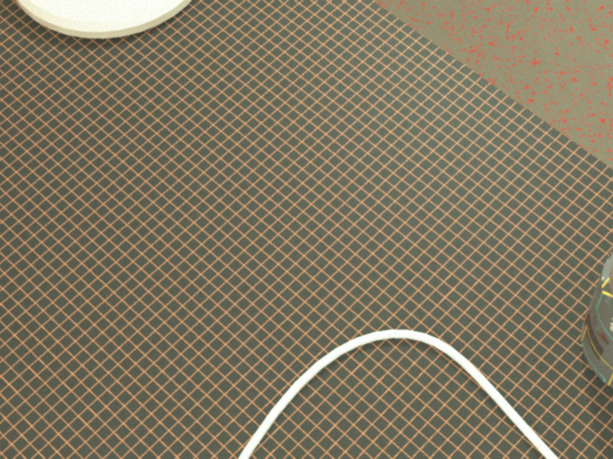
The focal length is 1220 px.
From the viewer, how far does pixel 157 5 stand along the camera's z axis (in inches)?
35.84

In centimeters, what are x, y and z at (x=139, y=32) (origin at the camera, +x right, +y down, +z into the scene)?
(-12.5, -14.8, 91.5)

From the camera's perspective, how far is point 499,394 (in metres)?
0.761

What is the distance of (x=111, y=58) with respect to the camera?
910mm

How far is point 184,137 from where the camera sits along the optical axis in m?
0.872

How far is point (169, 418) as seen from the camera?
767mm

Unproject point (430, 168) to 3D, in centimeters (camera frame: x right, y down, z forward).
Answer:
(8.6, -4.2, 85.1)

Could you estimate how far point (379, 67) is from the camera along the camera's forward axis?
896 millimetres

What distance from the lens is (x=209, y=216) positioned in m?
0.839

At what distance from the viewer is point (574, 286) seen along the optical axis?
80.2 centimetres

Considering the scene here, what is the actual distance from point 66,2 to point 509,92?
927mm

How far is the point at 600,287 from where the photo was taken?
714 mm

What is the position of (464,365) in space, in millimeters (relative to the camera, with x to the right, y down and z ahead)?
(100, 86, 772)

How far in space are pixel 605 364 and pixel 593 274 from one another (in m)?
0.081
